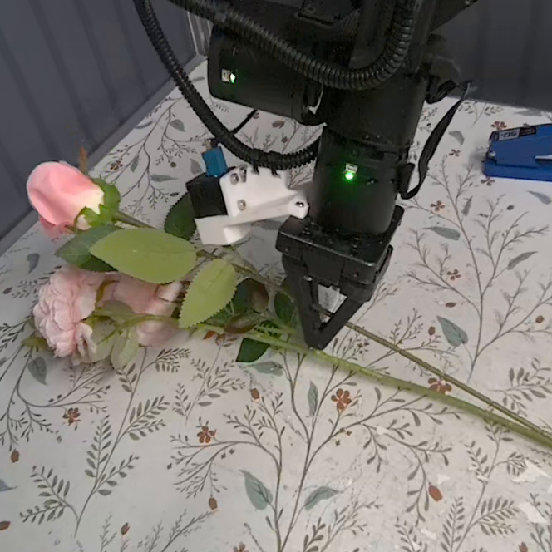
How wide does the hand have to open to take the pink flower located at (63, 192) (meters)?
0.044 meters.
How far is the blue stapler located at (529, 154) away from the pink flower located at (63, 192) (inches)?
16.9 inches.
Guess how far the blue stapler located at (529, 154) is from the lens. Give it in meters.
0.556 meters.
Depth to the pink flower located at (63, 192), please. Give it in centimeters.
39.2 centimeters.
